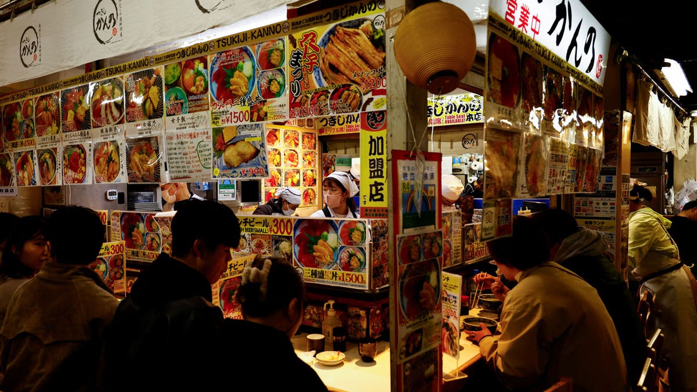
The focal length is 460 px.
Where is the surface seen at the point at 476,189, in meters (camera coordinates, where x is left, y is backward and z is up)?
(-2.02, -7.21, 0.11)

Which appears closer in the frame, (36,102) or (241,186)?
(36,102)

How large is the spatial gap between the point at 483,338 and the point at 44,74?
4028 mm

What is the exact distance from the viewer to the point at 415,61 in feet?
6.13

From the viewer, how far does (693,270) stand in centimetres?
796

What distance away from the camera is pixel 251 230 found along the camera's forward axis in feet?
12.2

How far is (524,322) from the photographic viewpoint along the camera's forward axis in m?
2.57

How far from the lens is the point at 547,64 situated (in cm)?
316

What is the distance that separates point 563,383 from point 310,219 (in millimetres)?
1951

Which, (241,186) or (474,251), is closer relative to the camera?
(474,251)

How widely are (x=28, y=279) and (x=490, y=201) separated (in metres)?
2.81

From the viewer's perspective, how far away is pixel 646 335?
4.21 m

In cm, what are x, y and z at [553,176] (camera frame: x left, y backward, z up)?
(-148, -331, 14)

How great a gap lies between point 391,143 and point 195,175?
2.03 m

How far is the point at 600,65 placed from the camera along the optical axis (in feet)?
13.9

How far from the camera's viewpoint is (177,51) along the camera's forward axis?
3504 millimetres

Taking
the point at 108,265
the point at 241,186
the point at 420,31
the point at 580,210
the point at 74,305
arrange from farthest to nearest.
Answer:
the point at 241,186, the point at 580,210, the point at 108,265, the point at 74,305, the point at 420,31

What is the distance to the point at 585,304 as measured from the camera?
260cm

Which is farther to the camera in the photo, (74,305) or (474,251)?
(474,251)

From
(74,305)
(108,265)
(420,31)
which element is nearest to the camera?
(420,31)

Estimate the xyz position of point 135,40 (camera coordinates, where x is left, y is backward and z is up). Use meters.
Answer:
(1.44, -3.09, 1.05)

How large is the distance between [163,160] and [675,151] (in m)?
8.76

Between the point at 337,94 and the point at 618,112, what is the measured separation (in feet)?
12.1
